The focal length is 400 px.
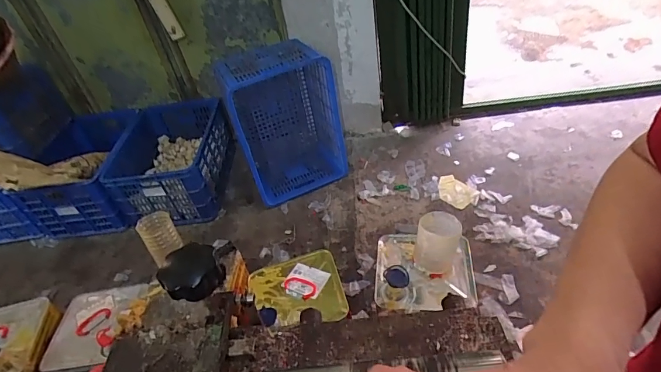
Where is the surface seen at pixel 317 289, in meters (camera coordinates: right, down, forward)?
(-0.034, 0.270, 1.048)

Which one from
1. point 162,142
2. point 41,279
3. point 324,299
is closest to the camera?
point 324,299

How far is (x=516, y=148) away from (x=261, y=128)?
4.116 ft

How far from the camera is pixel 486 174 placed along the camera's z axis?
183.1 cm

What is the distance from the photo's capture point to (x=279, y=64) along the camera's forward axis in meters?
1.56

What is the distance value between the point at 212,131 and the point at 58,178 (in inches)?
25.56

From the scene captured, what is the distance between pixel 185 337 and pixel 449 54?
200.9 centimetres

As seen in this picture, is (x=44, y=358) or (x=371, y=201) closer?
(x=44, y=358)

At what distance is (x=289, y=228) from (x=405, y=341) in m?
1.42

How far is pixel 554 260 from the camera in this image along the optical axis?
56.68 inches

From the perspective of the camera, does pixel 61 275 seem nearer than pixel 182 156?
Yes

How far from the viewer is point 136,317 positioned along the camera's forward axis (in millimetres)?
939

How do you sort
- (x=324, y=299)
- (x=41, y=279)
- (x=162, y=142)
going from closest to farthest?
(x=324, y=299) < (x=41, y=279) < (x=162, y=142)

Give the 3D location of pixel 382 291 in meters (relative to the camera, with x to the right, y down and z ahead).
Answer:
(0.129, 0.264, 0.999)

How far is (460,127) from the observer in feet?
7.04

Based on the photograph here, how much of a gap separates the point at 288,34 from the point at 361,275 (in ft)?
3.58

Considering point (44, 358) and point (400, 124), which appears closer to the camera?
point (44, 358)

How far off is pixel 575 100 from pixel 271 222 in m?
1.88

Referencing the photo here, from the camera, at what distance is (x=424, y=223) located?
39.49 inches

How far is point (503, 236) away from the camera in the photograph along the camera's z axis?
154.3 cm

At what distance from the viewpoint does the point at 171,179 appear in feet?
5.39

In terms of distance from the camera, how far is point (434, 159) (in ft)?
6.33

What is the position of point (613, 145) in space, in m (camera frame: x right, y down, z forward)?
(1.369, -0.198, 1.937)
